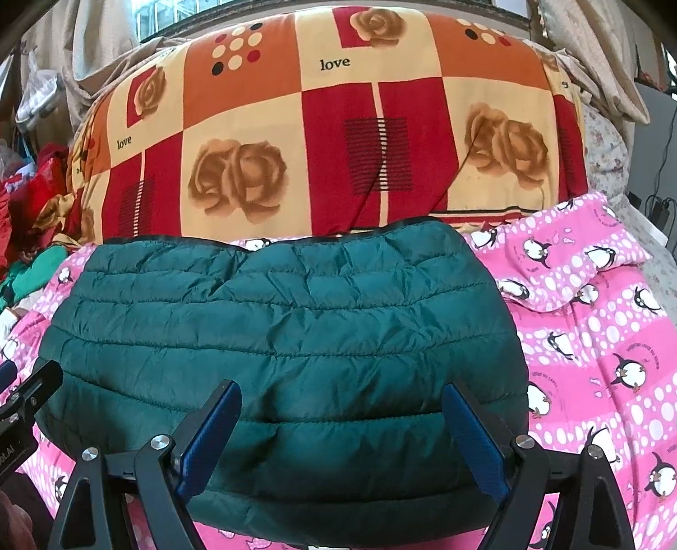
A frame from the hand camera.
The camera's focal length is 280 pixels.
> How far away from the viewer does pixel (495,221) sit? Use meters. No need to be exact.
About 0.43 meters from the camera.
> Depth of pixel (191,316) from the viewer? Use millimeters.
Depth: 174 millimeters.
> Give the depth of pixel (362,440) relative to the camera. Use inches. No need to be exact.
Pixel (362,440) sits about 5 inches away.
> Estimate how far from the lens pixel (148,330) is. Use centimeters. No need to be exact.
Roughly 17 centimeters from the viewpoint.
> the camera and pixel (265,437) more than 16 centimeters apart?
no
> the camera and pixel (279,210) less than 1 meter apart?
yes
